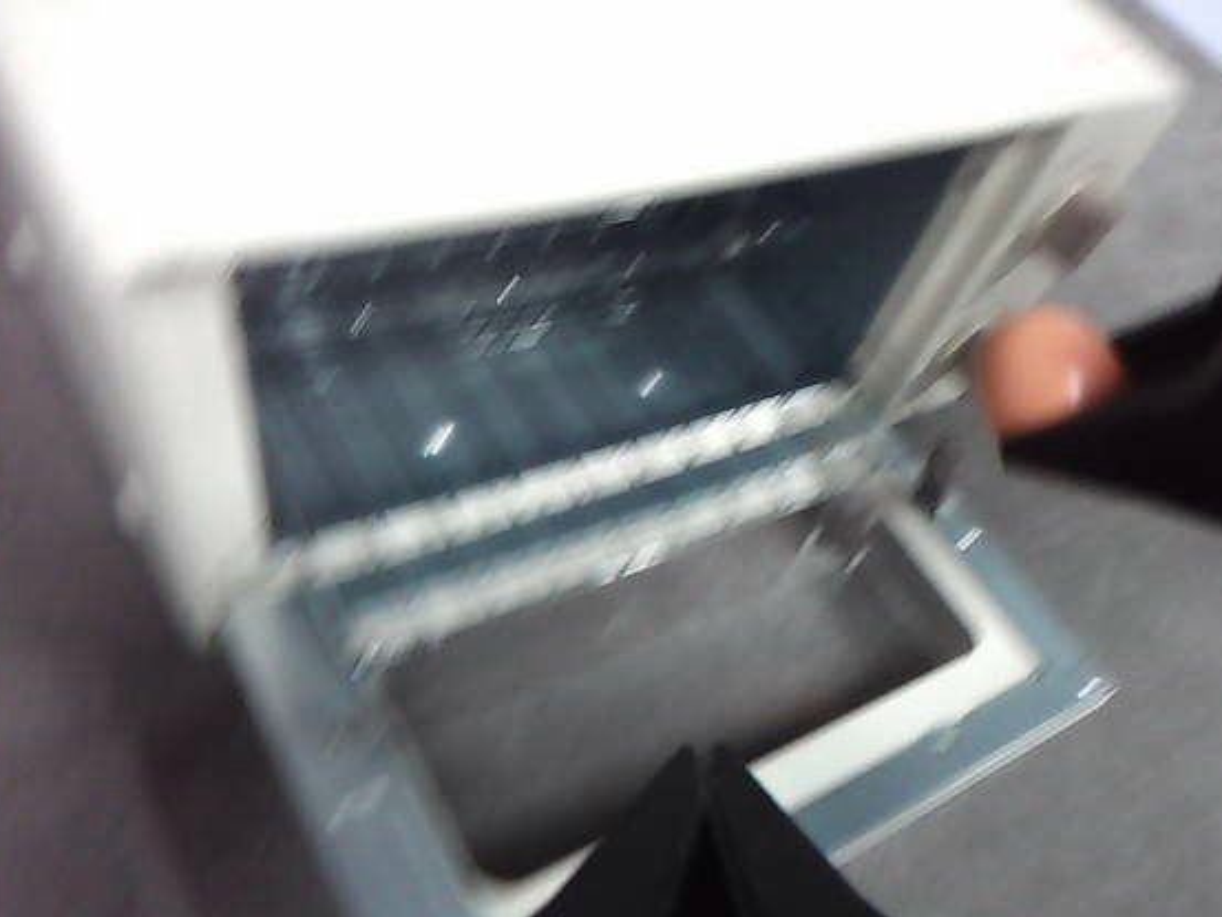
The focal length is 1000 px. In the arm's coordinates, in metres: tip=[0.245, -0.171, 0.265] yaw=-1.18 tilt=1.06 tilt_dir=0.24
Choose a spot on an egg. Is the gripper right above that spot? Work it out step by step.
Egg: at (1046, 365)
Spot straight below the gripper: below the image
Offset right in the image ≈ 0.136 m
Offset up in the image ≈ 0.199 m
Image right, in the arm's axes = (cos(yaw), sin(yaw)) = (cos(-1.18), sin(-1.18)) = (0.381, -0.925)
Image up, in the arm's axes = (-sin(yaw), cos(yaw)) = (0.925, 0.381)
Move = offset right × image right + offset up × image up = 0.136 × (0.381, -0.925) + 0.199 × (0.925, 0.381) = (0.236, -0.050) m
New position = tip + move = (0.245, -0.171) + (0.236, -0.050) = (0.481, -0.221) m
Distance to move = √(0.236² + (-0.050)²) = 0.241 m
Lined up (within 0.02 m)? 0.241 ≥ 0.02, so no
